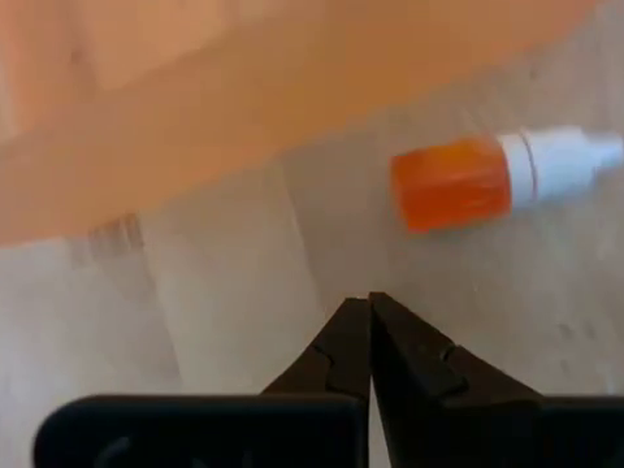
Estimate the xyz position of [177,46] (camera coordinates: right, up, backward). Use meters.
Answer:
(-0.039, 0.055, -0.124)

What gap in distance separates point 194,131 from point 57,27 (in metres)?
0.062

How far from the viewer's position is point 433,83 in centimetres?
10.5

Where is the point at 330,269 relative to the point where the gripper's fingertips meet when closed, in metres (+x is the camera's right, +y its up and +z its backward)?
(-0.010, 0.010, -0.002)

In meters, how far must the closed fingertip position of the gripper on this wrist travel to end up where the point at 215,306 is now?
0.043

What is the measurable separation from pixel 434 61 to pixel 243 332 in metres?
0.087

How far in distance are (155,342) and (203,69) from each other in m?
0.080

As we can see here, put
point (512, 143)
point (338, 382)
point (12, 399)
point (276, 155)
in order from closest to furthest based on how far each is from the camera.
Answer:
point (338, 382)
point (512, 143)
point (276, 155)
point (12, 399)

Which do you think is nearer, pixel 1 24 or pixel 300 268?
pixel 300 268

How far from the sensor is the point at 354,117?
0.360ft

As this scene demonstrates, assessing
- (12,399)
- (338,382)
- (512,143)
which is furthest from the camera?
(12,399)

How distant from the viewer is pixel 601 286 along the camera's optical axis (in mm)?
93

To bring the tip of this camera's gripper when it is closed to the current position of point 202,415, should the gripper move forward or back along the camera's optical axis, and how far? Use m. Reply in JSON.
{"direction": "back", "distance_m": 0.074}

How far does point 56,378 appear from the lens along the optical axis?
0.132m

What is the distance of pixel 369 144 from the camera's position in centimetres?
10.9

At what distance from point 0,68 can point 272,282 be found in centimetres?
11.8

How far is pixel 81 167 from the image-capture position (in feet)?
0.431

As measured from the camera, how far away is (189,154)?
12.2 cm

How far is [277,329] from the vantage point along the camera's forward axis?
0.372 ft

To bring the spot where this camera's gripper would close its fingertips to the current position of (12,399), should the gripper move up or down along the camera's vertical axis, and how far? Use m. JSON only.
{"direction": "down", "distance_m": 0.034}

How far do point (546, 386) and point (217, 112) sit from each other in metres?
0.111

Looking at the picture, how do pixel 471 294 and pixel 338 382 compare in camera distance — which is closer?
pixel 338 382

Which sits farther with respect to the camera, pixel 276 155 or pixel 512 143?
pixel 276 155

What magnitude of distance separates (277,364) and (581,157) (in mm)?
90

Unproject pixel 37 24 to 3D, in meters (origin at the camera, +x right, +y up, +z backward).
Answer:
(-0.089, 0.068, -0.139)

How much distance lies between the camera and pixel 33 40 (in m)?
0.139

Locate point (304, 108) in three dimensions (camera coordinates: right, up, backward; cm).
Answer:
(-0.2, 3.4, -11.3)
